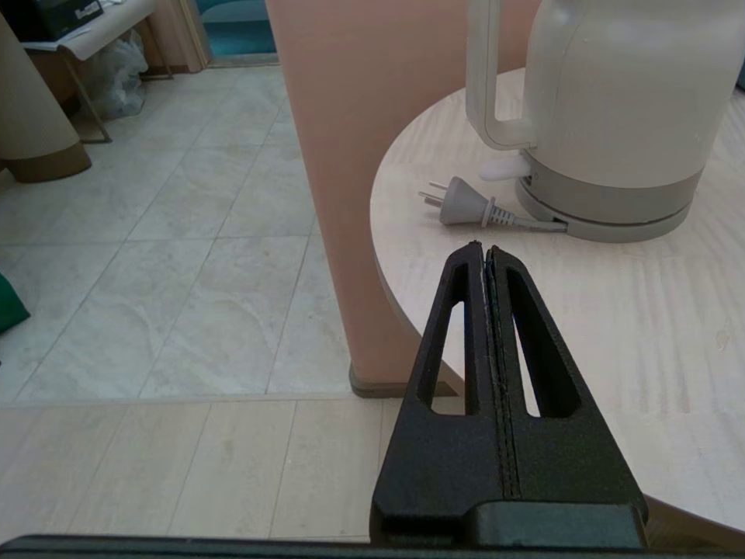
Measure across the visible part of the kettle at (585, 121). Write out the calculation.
Actual size ~ 15.8 cm
Edge pixels: (469, 121), (720, 121)
Size in the image = 720 - 469 = 251 px
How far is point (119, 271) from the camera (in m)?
1.410
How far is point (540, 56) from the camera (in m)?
0.309
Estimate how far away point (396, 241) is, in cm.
35.9
